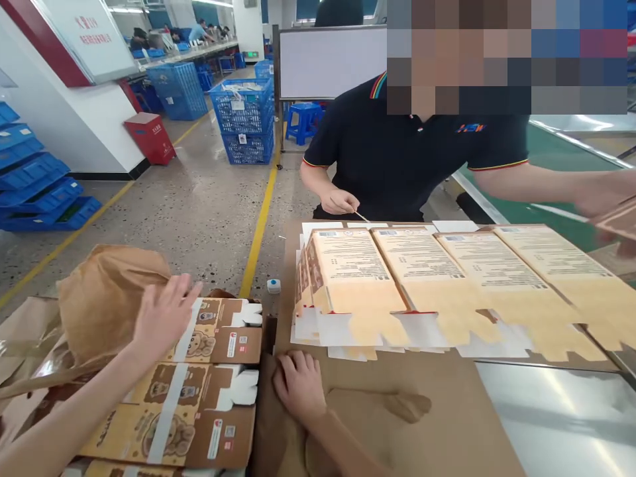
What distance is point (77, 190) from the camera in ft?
4.50

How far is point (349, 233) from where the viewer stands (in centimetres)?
27.8

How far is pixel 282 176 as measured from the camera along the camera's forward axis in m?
2.03

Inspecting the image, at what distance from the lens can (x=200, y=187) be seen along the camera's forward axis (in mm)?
1742

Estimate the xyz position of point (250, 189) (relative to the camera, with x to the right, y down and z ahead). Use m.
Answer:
(-0.616, -0.590, 1.804)

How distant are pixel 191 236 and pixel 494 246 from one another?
1.57 metres

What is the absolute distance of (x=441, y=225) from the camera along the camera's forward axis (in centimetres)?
40.5

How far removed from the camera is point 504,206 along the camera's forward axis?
788 millimetres

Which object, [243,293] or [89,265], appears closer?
[89,265]

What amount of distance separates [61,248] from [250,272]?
1562 mm

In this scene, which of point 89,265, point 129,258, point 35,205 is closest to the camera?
point 89,265

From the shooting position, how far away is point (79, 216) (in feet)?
4.42

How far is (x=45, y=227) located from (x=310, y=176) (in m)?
2.25

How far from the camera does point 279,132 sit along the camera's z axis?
5.734 feet

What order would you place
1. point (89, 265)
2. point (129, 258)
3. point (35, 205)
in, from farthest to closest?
point (35, 205) → point (129, 258) → point (89, 265)

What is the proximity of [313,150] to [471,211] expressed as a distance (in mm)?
615

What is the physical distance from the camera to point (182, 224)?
1.43 meters

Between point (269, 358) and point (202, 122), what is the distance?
3.70 metres

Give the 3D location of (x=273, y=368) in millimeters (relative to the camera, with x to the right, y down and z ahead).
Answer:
(-83, 318, 368)

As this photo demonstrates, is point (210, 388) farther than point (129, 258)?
No

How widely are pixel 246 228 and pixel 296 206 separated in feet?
1.63

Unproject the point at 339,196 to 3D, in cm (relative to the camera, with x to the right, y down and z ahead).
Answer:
(5.1, -14.2, 55.7)
